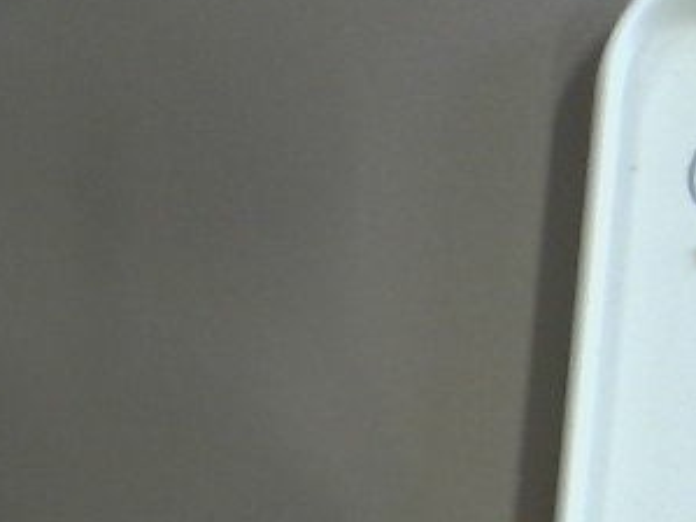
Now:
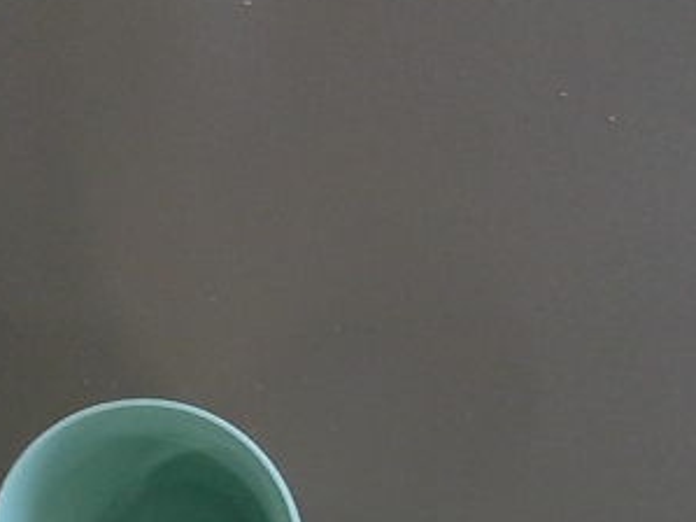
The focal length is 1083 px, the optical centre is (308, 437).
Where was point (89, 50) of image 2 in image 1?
out of view
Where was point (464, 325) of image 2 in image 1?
out of view
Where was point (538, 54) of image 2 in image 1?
out of view
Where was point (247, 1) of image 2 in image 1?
out of view
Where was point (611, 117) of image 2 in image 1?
out of view
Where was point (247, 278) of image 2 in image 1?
out of view
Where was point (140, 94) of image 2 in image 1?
out of view
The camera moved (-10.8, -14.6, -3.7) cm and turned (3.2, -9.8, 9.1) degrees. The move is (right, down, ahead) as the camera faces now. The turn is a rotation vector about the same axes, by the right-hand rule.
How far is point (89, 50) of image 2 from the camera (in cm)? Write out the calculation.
In image 1: out of view, so can't triangulate
Depth ≈ 33.9 cm
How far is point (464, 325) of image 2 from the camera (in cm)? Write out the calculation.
In image 1: out of view, so can't triangulate
Depth ≈ 32.5 cm
